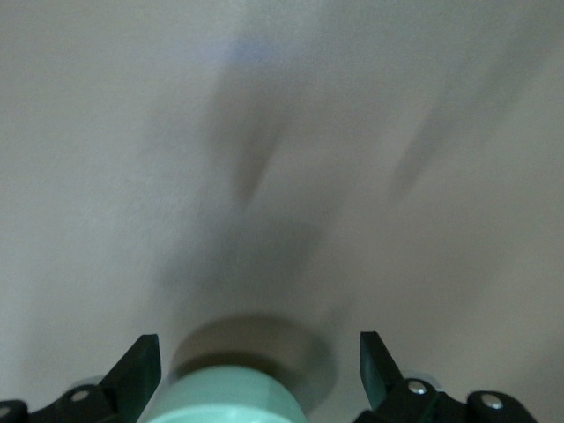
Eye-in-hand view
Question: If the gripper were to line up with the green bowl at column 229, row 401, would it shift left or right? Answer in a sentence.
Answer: In this image, the green bowl at column 229, row 401 sits on the gripper's left.

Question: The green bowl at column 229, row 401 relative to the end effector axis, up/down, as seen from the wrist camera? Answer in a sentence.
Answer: In end-effector coordinates, the vertical delta from the gripper's pointing axis to the green bowl at column 229, row 401 is 70 millimeters down.

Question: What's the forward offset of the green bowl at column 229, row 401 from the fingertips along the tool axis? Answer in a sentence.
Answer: Along the gripper's pointing direction, the green bowl at column 229, row 401 lies ahead of the fingertips by 51 millimeters.

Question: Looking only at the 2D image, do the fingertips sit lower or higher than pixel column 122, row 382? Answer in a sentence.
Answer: In the 2D image, the fingertips appear higher than pixel column 122, row 382.

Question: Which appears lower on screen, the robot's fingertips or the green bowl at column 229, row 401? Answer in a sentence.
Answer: In the picture, the green bowl at column 229, row 401 appears lower than the robot's fingertips.

